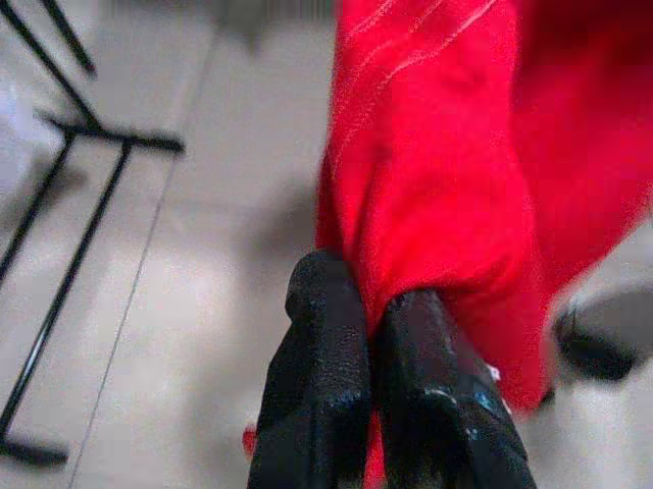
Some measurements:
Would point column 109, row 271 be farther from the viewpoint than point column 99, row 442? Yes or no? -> Yes.
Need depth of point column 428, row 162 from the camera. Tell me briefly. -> The estimated depth of point column 428, row 162 from the camera is 8.6 cm.
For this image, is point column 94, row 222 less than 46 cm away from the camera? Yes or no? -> No.
